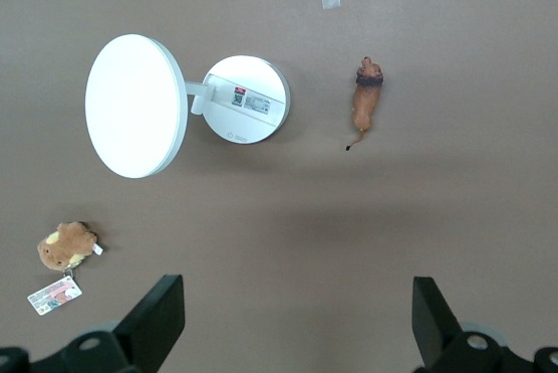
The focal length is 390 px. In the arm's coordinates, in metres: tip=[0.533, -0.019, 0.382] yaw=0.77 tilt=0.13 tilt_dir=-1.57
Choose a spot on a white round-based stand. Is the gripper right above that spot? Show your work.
White round-based stand: pixel (136, 92)
Where the gripper would land: (341, 132)
Gap right in the image ~ -0.152 m
Gap up in the image ~ 0.073 m
Image right, in the arm's axes = (cos(yaw), sin(yaw)) = (cos(0.77), sin(0.77)) = (0.718, 0.696)
Image up, in the arm's axes = (-sin(yaw), cos(yaw)) = (-0.696, 0.718)
Move = gap right * image right + gap up * image up = -0.152 * (0.718, 0.696) + 0.073 * (-0.696, 0.718) = (-0.160, -0.053) m
Goal = tip + move = (0.533, -0.019) + (-0.160, -0.053) = (0.373, -0.072) m
Distance to move = sqrt((-0.160)**2 + (-0.053)**2) = 0.169 m
Lined up (within 0.02 m)? 0.169 >= 0.02, so no
